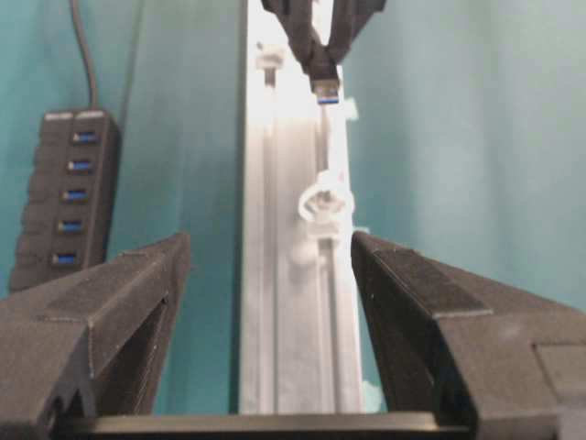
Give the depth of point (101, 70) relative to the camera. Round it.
Approximately 16 inches.
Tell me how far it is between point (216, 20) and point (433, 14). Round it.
Approximately 6 inches.
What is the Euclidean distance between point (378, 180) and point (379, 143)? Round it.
It's about 1 inch.
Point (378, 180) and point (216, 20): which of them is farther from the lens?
Point (216, 20), I'd say.
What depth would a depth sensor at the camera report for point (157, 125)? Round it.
Point (157, 125) sits about 15 inches away.
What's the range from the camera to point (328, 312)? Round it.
The depth is 12 inches.
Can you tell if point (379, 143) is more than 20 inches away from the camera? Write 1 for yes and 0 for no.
0
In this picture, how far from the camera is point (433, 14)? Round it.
About 16 inches.
